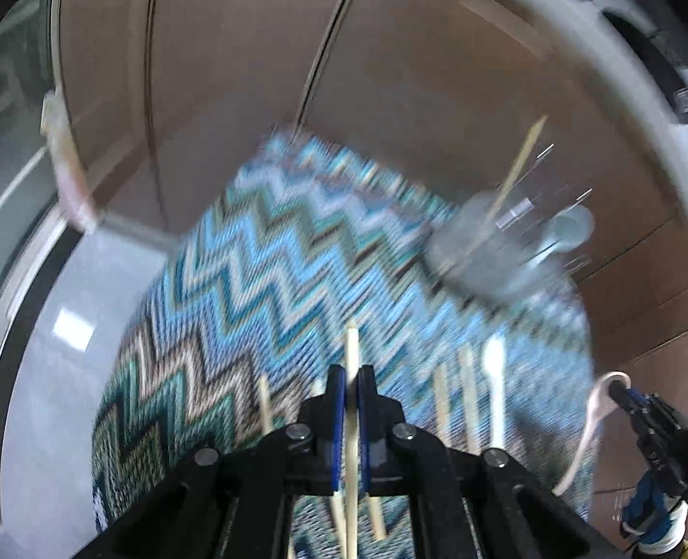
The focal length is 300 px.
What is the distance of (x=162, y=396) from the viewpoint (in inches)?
6.72

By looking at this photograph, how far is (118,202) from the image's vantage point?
545 mm

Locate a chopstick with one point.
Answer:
(352, 356)

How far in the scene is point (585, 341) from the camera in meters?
0.385

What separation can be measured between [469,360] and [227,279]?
24.6 centimetres

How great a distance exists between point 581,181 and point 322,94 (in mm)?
363

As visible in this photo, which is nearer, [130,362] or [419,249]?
[130,362]

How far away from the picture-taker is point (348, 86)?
29.5 centimetres

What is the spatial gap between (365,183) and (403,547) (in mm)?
388

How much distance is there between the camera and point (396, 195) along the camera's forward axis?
1.192 feet

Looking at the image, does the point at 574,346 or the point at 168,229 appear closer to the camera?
the point at 574,346

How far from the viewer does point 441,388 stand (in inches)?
10.01

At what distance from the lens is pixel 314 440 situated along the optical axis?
2.91 inches

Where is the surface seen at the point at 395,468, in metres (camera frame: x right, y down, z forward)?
(0.013, 0.049, 0.065)

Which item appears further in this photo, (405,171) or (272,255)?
(405,171)

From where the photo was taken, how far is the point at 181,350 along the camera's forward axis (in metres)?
0.192

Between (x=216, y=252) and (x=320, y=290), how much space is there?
0.098 meters

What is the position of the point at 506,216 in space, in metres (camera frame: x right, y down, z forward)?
(0.167, -0.067, 0.270)
